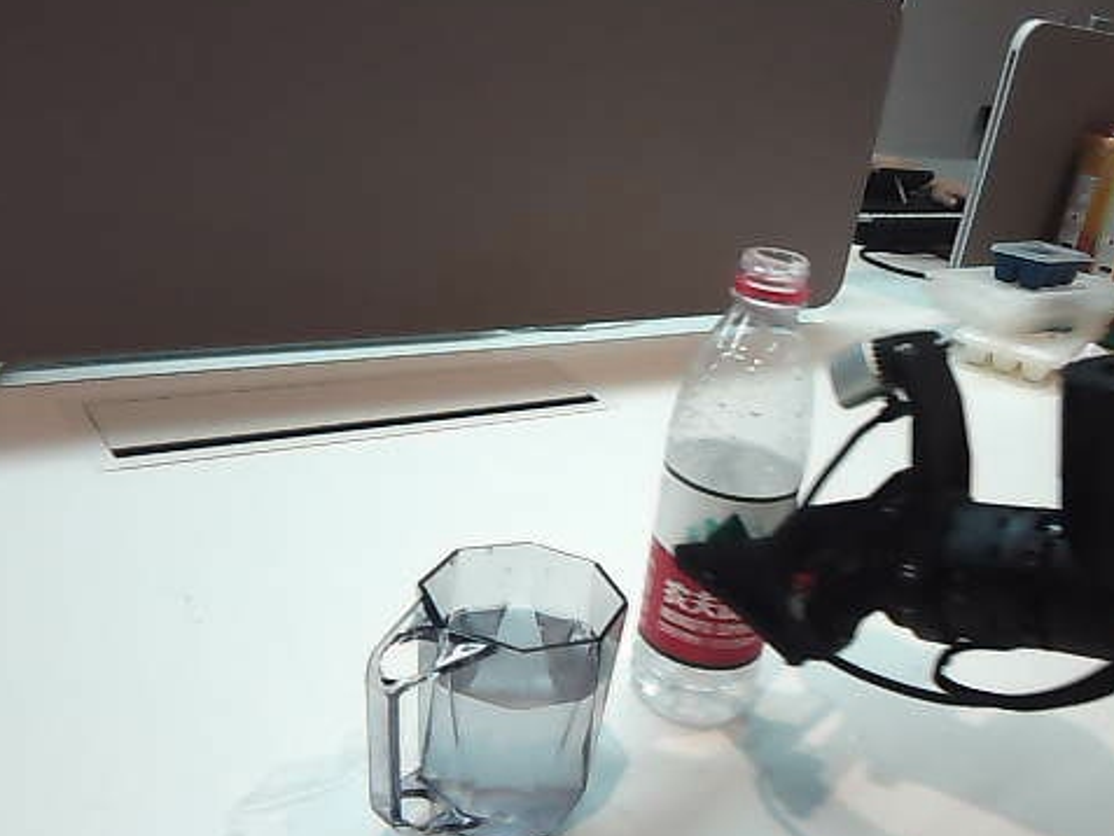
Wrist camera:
Query: Answer true or false: the bottle at <741, 423> is to the left of the mug.
Result: False.
Query: Looking through the camera, which side of the mug does the bottle at <741, 423> sit on, left or right?
Result: Right.
